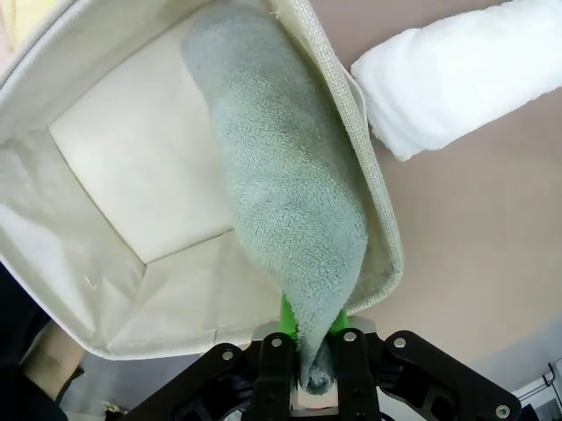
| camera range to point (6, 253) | 19.6 centimeters |
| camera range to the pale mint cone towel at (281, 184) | 14.2 centimeters |
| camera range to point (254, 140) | 15.7 centimeters |
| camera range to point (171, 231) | 32.7 centimeters |
